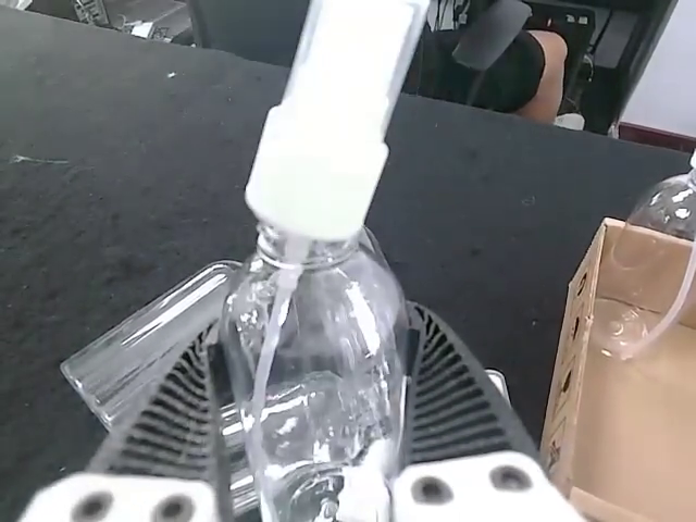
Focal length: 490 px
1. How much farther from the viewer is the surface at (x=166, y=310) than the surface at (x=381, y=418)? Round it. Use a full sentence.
The range offset of the surface at (x=166, y=310) beyond the surface at (x=381, y=418) is 14 cm.
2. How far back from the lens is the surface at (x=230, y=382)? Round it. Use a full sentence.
In this image, the depth of the surface at (x=230, y=382) is roughly 12 cm.
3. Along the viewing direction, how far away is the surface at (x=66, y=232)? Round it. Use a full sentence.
Along the camera's viewing axis, the surface at (x=66, y=232) is 35 cm out.
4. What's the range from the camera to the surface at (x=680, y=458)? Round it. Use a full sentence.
The distance between the lens and the surface at (x=680, y=458) is 22 cm.
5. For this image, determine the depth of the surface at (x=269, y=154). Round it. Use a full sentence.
The range from the camera to the surface at (x=269, y=154) is 10 cm.
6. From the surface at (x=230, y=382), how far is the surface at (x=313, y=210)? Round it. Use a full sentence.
The direct distance between the surface at (x=230, y=382) and the surface at (x=313, y=210) works out to 5 cm.
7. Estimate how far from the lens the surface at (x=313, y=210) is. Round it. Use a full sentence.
The surface at (x=313, y=210) lies at roughly 10 cm from the camera.
